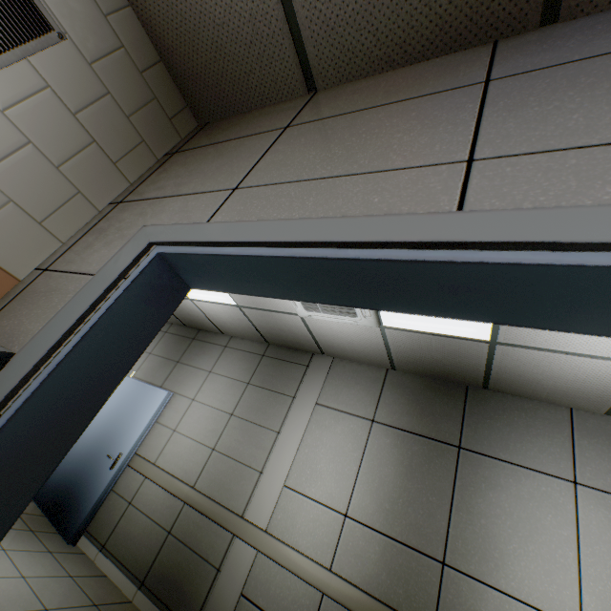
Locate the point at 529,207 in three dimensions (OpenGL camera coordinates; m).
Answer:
(0.46, 0.20, -0.62)

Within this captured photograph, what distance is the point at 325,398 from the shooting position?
13.1 feet

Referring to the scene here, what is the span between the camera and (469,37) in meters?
1.24

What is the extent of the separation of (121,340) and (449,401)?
345 cm

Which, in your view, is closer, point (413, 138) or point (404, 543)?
point (413, 138)

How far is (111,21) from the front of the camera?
1579 millimetres

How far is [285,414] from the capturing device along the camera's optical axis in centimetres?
404

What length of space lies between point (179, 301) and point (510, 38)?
64.6 inches

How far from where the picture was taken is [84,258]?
4.23 feet

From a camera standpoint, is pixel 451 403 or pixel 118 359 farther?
pixel 451 403

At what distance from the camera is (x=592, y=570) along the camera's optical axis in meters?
2.35

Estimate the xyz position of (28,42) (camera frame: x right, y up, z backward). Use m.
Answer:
(-1.19, 1.13, -1.31)

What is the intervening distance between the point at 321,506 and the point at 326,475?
0.29m

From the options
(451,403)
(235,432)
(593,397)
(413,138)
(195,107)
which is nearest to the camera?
(413,138)

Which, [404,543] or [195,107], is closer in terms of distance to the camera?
[195,107]

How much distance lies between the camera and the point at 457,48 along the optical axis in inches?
50.1

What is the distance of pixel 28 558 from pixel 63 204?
153 inches

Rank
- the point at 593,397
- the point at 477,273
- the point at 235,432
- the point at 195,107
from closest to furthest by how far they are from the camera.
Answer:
the point at 477,273 < the point at 195,107 < the point at 593,397 < the point at 235,432

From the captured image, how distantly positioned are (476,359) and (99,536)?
500cm

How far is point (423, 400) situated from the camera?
356cm

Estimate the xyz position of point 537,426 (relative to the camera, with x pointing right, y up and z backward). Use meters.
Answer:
(2.31, -1.20, -3.03)

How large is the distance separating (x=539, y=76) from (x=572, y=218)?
70 centimetres

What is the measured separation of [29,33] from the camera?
1.31 metres
